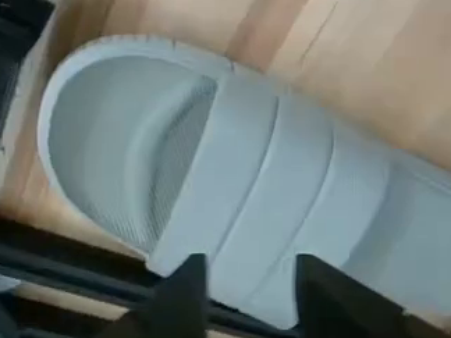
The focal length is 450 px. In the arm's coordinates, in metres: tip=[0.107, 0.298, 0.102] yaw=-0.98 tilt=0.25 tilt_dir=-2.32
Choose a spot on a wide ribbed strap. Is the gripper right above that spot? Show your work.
Wide ribbed strap: at (279, 189)
Where the gripper would land: (237, 155)
Error right in the picture: about 0.015 m
Error up in the picture: about -0.013 m
Picture right, in the arm's axes = (cos(yaw), sin(yaw)) = (cos(-0.98), sin(-0.98)) = (0.557, -0.830)
Picture up, in the arm's axes = (-sin(yaw), cos(yaw)) = (0.830, 0.557)
Move = error right * picture right + error up * picture up = 0.015 * (0.557, -0.830) + (-0.013) * (0.830, 0.557) = (-0.002, -0.020) m
Goal = tip + move = (0.107, 0.298) + (-0.002, -0.020) = (0.105, 0.278) m
Length of the move = sqrt((-0.002)^2 + (-0.020)^2) = 0.02010 m
Lined up (within 0.02 m)? 0.02010 >= 0.02, so no
